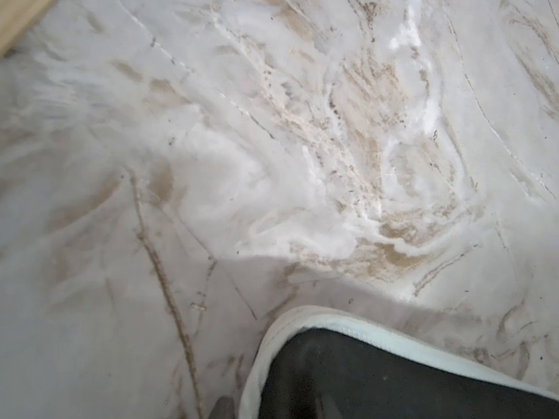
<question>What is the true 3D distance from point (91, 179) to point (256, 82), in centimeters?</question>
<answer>Around 7.3 centimeters, point to point.</answer>
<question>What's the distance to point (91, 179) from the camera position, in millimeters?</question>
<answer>Approximately 107 millimeters.</answer>
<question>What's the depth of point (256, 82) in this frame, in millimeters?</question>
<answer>139 millimeters.</answer>
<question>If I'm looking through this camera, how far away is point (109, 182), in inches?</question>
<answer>It's about 4.3 inches away.</answer>
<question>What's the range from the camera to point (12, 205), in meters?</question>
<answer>Roughly 0.097 meters.</answer>
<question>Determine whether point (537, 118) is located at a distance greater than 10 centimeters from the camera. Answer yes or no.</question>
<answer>yes</answer>
